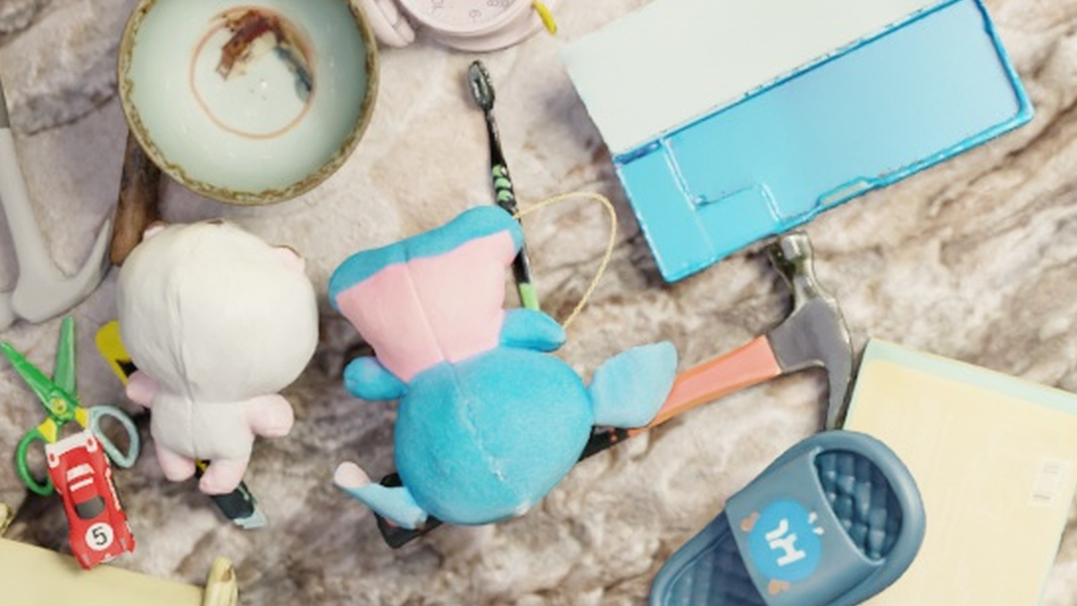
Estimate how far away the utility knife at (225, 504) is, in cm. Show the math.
Opposite edges: (97, 330), (256, 528)
Real size parallel to the image plane ≈ 17.1 cm
Size in the image = √((256 - 97)² + (528 - 330)²) = 254 px
Focal length ≈ 1820 px
Depth = focal length × real size / size in the image = 1820 × 17.1 / 254 = 122.5 cm
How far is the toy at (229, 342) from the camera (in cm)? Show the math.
Opposite edges: (217, 222), (217, 496)
Real size parallel to the image plane ≈ 17.7 cm
Size in the image = 496 - 222 = 274 px
Depth = focal length × real size / size in the image = 1820 × 17.7 / 274 = 117.6 cm
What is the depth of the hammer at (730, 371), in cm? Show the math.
Opposite edges: (383, 541), (810, 241)
Real size parallel to the image plane ≈ 33.2 cm
Size in the image = √((810 - 383)² + (541 - 241)²) = 522 px
Depth = focal length × real size / size in the image = 1820 × 33.2 / 522 = 115.8 cm
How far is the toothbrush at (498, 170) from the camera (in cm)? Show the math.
Opposite edges: (475, 62), (533, 308)
Real size parallel to the image plane ≈ 16.3 cm
Size in the image = √((533 - 475)² + (308 - 62)²) = 253 px
Depth = focal length × real size / size in the image = 1820 × 16.3 / 253 = 117.3 cm
